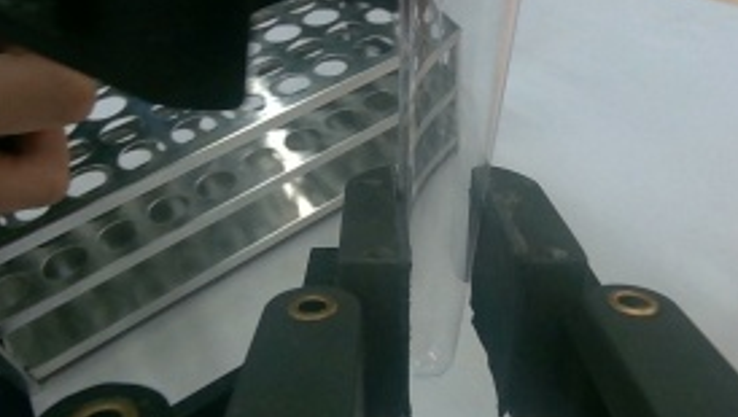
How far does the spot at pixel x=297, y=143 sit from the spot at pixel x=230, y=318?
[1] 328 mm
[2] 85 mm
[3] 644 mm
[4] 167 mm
2
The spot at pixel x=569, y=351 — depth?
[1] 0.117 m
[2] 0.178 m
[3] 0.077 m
3
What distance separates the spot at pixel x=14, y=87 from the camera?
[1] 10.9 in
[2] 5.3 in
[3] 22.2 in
2
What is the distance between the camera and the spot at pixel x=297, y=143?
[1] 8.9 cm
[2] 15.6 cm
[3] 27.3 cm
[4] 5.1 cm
3
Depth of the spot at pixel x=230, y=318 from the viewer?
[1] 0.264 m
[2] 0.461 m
1
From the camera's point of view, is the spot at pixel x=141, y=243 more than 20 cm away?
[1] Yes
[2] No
1
